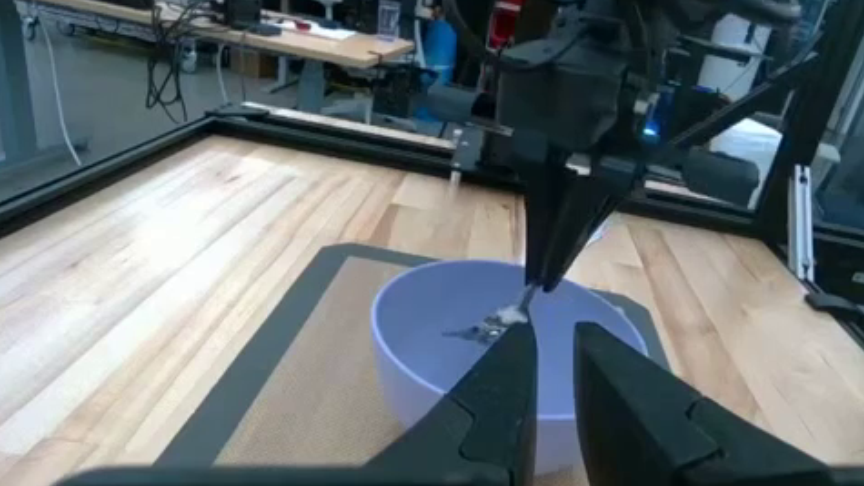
Q: Where is the bowl at (x=446, y=293) left-right relative to the gripper fingers, and how far? Use centimeters.
A: 4.8 to the left
Q: How far does the arm still need to advance before the fingertips are even with the bowl at (x=446, y=293)? Use centimeters.
A: 24.1
